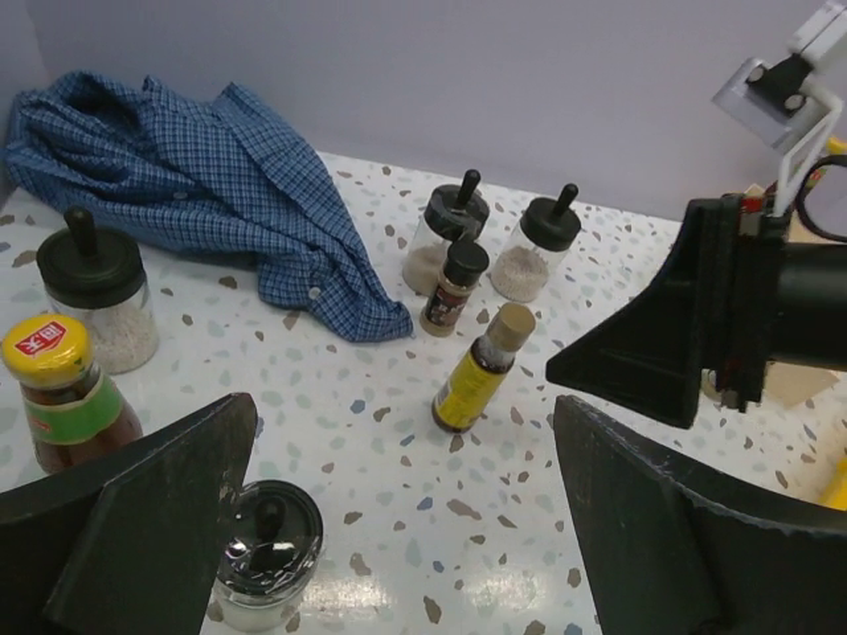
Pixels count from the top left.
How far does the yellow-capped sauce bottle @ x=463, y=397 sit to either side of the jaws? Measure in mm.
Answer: 36 mm right
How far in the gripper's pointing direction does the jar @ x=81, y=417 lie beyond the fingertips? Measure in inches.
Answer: 2.1 in
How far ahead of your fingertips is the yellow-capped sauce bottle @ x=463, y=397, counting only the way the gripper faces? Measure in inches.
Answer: 6.3 in
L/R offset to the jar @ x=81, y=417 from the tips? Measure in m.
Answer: 0.165 m left
